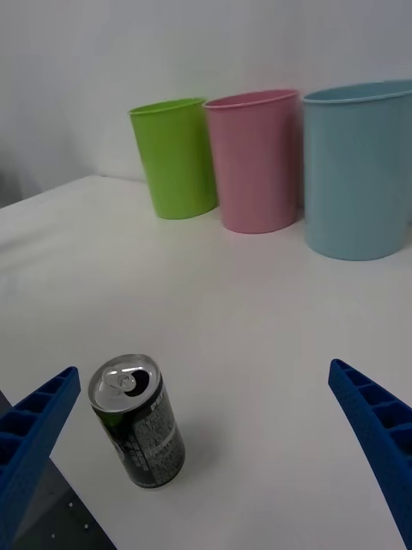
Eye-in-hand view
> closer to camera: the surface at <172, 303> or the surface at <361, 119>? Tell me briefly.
Should be the surface at <361, 119>.
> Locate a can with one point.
<138, 421>
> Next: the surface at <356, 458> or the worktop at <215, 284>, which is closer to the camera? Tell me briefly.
The closer one is the surface at <356, 458>.
